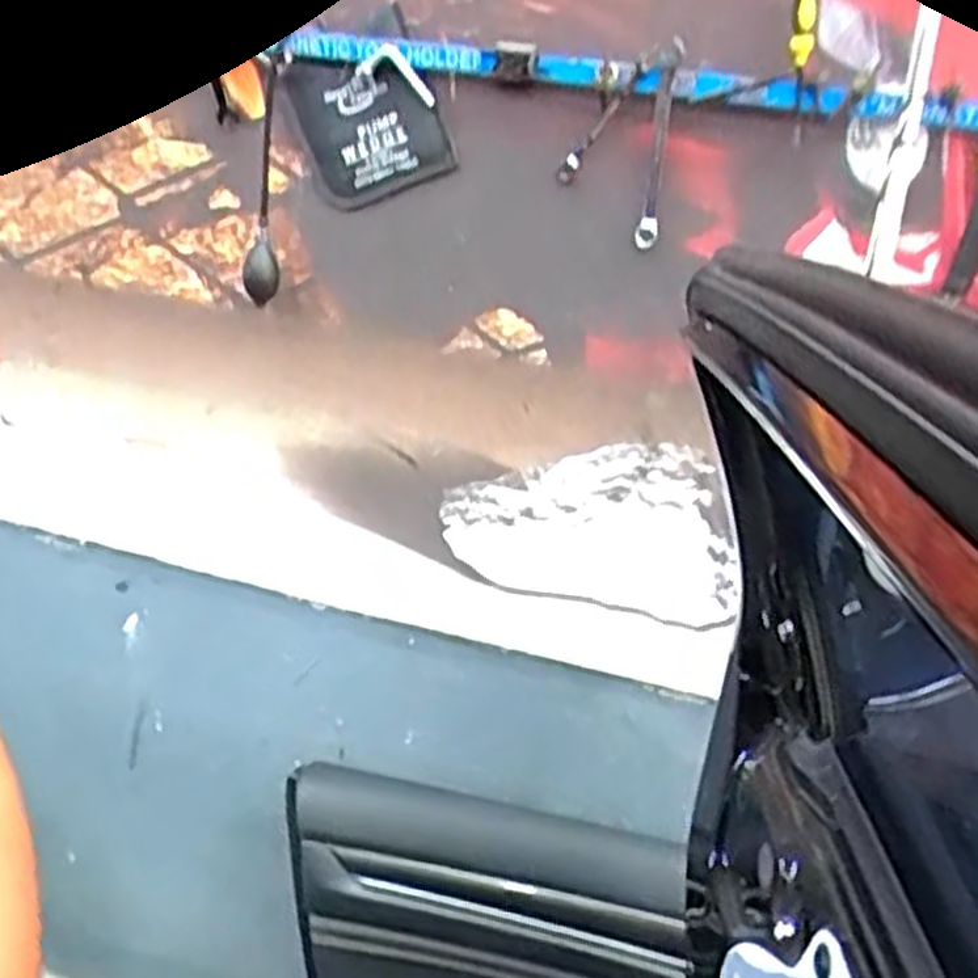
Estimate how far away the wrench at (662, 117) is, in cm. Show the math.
Opposite edges: (675, 35), (643, 252)
Actual size parallel to the image plane ≈ 20.6 cm
Size in the image = √((675 - 643)² + (252 - 35)²) = 219 px
Focal length ≈ 1040 px
Depth = focal length · actual size / size in the image = 1040 · 20.6 / 219 = 97.8 cm
